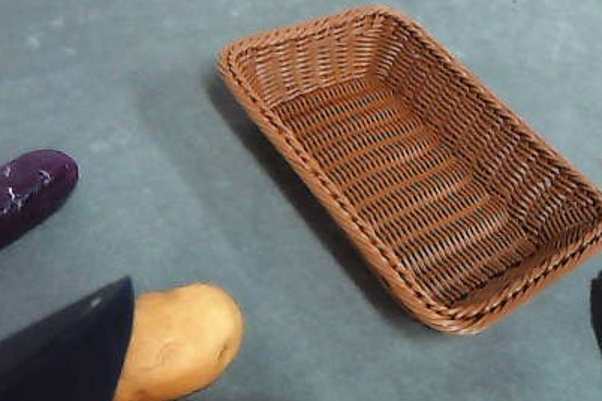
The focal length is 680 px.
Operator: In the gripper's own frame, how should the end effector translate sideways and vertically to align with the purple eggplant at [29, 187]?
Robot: 216 mm left and 99 mm down
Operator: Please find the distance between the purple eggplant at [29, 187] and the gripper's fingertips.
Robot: about 375 mm
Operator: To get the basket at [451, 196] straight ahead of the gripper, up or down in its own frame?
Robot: down
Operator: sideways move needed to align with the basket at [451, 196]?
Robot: 70 mm right
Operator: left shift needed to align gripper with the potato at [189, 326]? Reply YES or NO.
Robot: YES
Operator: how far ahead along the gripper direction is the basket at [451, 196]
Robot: about 391 mm
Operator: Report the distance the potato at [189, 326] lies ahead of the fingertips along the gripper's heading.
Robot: about 204 mm
